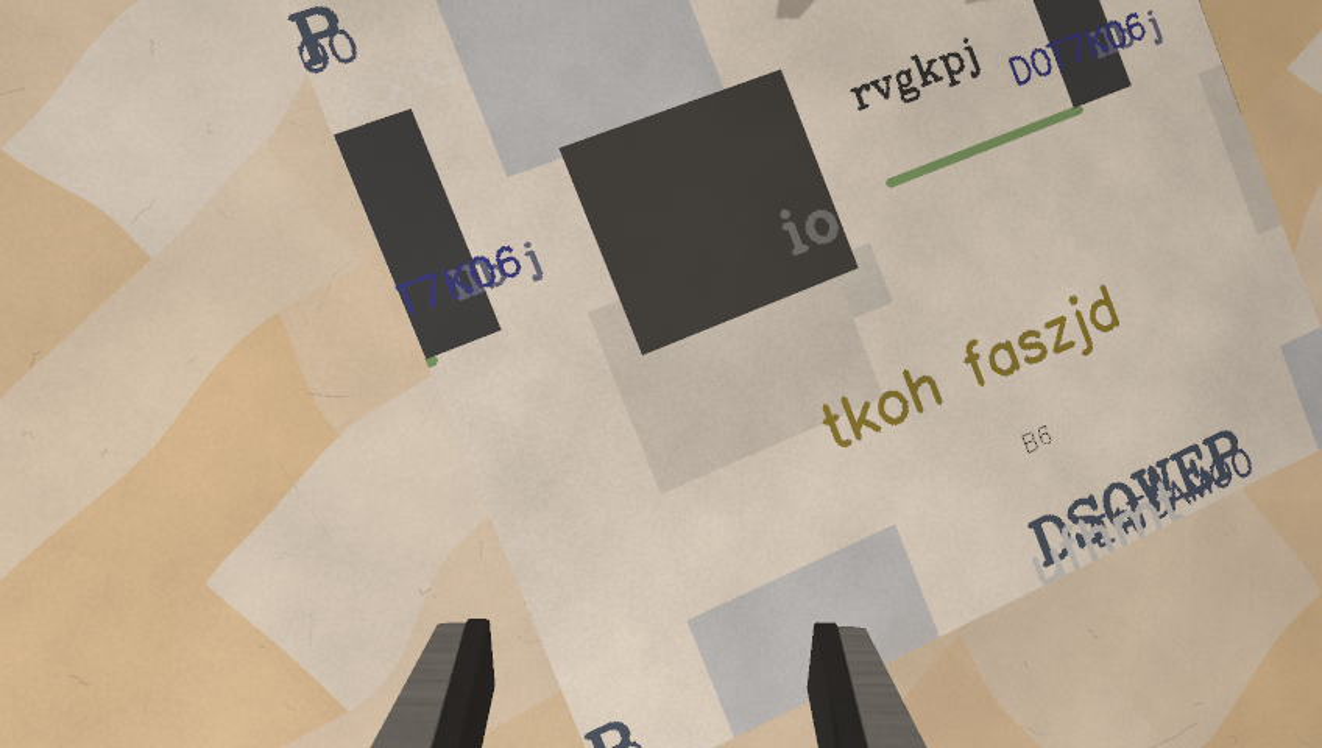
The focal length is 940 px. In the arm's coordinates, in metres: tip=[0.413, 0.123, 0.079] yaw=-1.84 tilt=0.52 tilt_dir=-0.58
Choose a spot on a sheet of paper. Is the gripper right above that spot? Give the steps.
Sheet of paper: at (816, 310)
Going straight down, the gripper lands at: (563, 515)
Offset right in the image ~ 0.058 m
Offset up in the image ~ 0.046 m
Image right, in the arm's axes = (cos(yaw), sin(yaw)) = (cos(-1.84), sin(-1.84)) = (-0.266, -0.964)
Image up, in the arm's axes = (-sin(yaw), cos(yaw)) = (0.964, -0.266)
Move = offset right * image right + offset up * image up = 0.058 * (-0.266, -0.964) + 0.046 * (0.964, -0.266) = (0.029, -0.068) m
Target = tip + move = (0.413, 0.123) + (0.029, -0.068) = (0.442, 0.055) m
Distance to move = sqrt(0.029**2 + (-0.068)**2) = 0.074 m
Lined up (within 0.02 m)? 0.074 >= 0.02, so no
